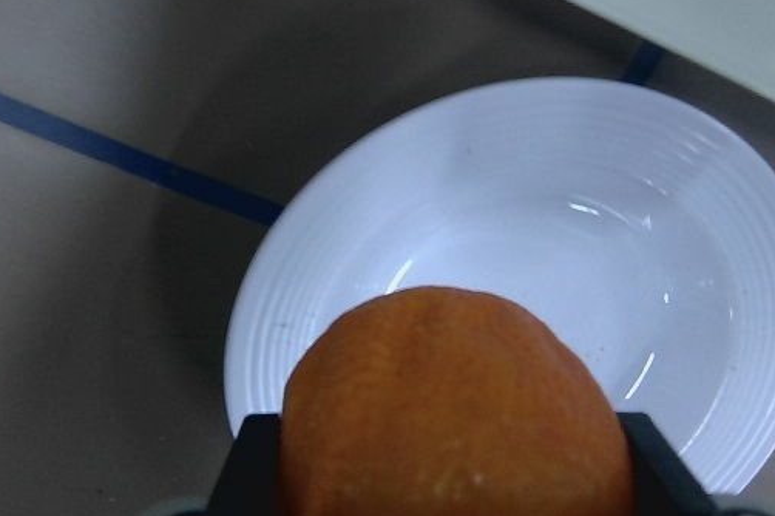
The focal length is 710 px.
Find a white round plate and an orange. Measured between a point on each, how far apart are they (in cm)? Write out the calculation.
White round plate: pixel (595, 203), depth ~ 25.8 cm
Orange: pixel (448, 431), depth ~ 12.2 cm
Gap across the image ~ 7.4 cm
Depth gap = 25.8 - 12.2 = 13.6 cm
Straight-line distance = sqrt(gap across the image**2 + depth gap**2) = sqrt(7.4**2 + 13.6**2) = 15.5 cm
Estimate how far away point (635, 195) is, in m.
0.256
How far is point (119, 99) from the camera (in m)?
0.233
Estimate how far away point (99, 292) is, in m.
0.248
